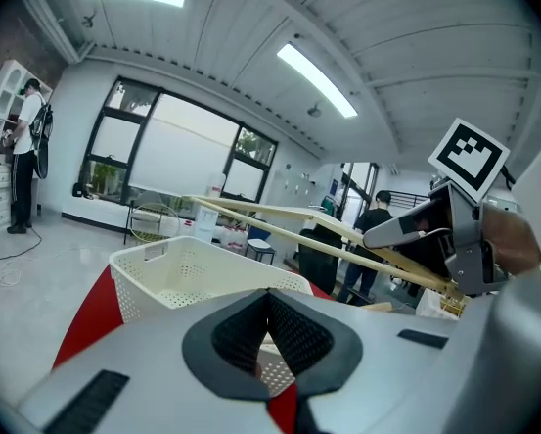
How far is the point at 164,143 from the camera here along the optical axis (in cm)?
212.4

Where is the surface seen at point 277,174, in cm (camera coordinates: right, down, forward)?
(14.2, -86.4, 296.5)

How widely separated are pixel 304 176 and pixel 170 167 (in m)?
2.605

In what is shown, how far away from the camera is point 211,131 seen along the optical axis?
2.516m

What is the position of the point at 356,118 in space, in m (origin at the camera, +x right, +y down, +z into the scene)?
(1.427, -1.621, 1.978)

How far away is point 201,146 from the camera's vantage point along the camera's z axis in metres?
2.487

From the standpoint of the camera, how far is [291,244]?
317.9cm

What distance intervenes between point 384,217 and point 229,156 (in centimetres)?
280.2

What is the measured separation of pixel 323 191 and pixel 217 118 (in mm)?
3159

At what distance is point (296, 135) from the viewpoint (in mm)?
3069

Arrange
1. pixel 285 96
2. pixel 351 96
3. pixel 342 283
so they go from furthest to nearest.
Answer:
pixel 342 283 → pixel 285 96 → pixel 351 96

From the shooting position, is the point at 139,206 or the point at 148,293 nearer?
the point at 148,293

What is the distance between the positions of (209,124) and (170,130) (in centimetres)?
74.4

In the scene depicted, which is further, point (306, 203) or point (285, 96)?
point (306, 203)

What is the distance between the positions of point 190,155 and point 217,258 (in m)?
2.741

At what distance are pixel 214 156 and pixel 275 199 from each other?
1.468 metres

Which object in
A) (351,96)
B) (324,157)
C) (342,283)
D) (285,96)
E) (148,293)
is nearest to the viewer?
(148,293)

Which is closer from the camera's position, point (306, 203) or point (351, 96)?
point (351, 96)

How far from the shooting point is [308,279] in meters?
1.071

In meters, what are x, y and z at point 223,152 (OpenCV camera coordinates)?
(-0.934, -1.292, 2.734)

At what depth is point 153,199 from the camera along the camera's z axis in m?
2.002

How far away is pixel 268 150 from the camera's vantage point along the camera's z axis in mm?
3234

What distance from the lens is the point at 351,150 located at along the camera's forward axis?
9.716ft
